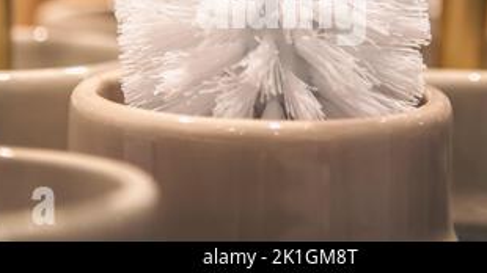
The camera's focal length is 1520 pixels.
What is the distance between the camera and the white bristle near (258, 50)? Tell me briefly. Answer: In this image, the depth of the white bristle near (258, 50) is roughly 405 mm.
